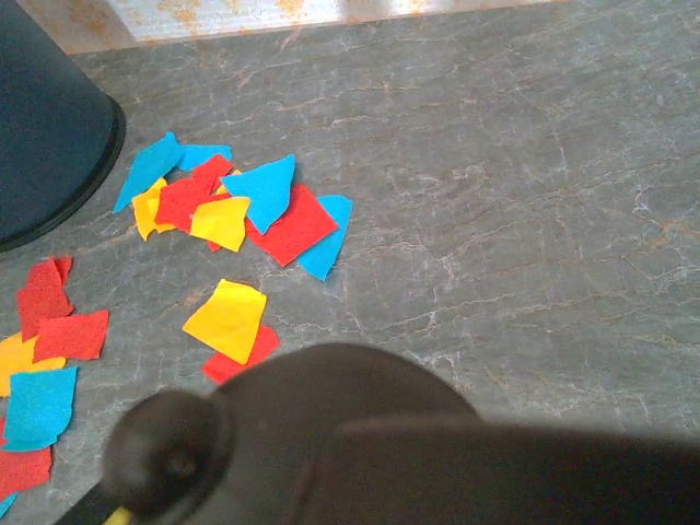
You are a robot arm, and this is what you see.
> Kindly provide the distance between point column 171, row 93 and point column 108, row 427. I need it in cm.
~36.5 cm
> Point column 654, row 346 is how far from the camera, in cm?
~25.9 cm
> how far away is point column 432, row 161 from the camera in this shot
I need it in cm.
~36.3 cm
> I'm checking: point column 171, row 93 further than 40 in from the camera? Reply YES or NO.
NO
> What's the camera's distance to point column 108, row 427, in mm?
~316 mm
